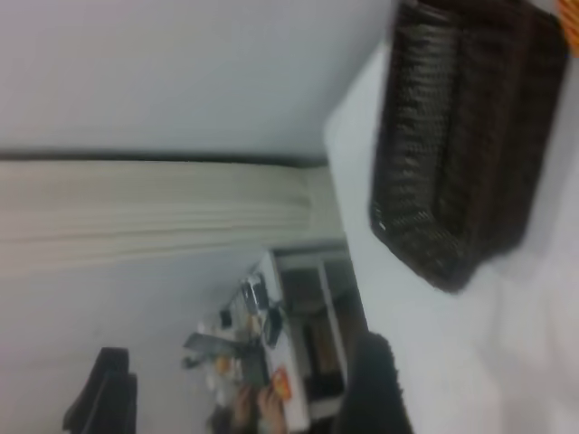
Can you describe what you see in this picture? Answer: A tilted, slightly blurry view shows a dark woven basket on a white surface, with a bit of something orange at the top right edge, a pale wall and a long cream-coloured band to the left, a cluttered shelf or unit in the background, and dark gripper fingers at the bottom.
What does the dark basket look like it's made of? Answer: Woven wicker or rattan-like material
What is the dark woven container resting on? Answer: The dark woven container is resting on a white surface.
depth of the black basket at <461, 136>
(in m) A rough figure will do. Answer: 0.58 meters
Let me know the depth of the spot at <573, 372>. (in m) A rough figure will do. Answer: 0.50 meters
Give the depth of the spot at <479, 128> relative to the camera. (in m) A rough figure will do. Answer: 0.56 meters
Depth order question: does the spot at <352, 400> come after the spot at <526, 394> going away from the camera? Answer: Nope
